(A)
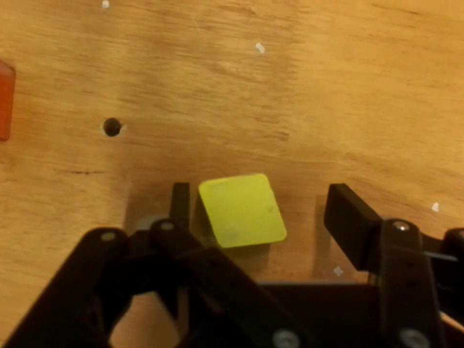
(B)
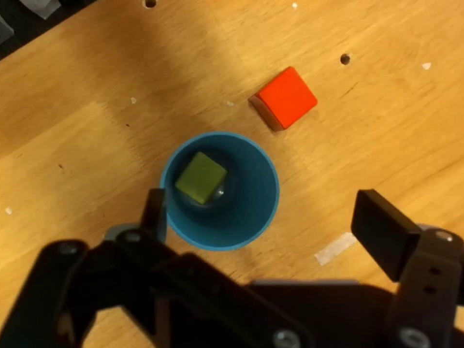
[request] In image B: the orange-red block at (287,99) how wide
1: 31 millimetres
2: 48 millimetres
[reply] 2
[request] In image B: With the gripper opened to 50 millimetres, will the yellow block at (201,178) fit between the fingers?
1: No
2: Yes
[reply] 2
